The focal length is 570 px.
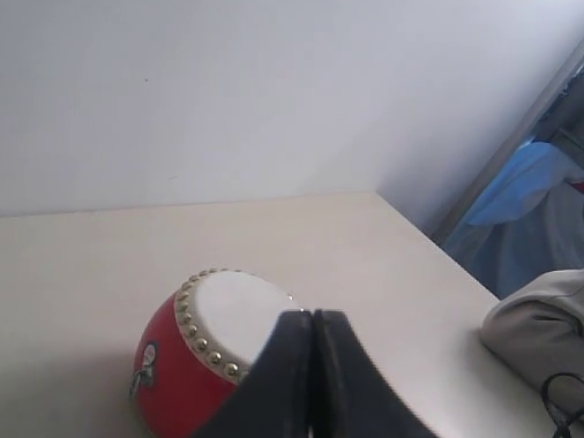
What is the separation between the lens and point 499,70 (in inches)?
43.93

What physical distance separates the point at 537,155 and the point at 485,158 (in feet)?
1.493

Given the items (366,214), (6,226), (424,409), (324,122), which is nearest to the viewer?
(6,226)

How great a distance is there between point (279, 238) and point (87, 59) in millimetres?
364

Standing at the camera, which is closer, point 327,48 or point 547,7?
point 327,48

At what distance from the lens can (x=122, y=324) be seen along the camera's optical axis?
51.8cm

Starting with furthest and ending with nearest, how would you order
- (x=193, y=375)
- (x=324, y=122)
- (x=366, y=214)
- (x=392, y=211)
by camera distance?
(x=392, y=211) → (x=366, y=214) → (x=324, y=122) → (x=193, y=375)

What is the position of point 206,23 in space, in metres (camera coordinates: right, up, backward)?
(-0.084, 0.191, -0.555)

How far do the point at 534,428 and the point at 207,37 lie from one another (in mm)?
602

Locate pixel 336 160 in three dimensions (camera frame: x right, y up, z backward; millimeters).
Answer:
(72, 95, -917)

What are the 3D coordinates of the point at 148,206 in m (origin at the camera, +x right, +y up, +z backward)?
(-0.171, 0.015, -0.687)

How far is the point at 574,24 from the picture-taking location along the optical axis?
1219 millimetres

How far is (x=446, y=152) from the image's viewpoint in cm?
122.8

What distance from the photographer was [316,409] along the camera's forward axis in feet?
0.328

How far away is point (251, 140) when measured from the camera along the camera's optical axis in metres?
0.730

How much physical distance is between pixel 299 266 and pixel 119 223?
0.769ft

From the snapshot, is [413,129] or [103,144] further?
[413,129]

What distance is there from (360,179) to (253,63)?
44.1cm

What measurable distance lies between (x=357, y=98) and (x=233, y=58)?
0.894 feet

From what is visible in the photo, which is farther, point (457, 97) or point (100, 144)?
point (457, 97)

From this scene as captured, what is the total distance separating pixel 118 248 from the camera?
60.0 cm

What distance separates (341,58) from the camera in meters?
0.737

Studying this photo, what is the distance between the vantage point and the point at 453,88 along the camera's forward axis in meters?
1.027
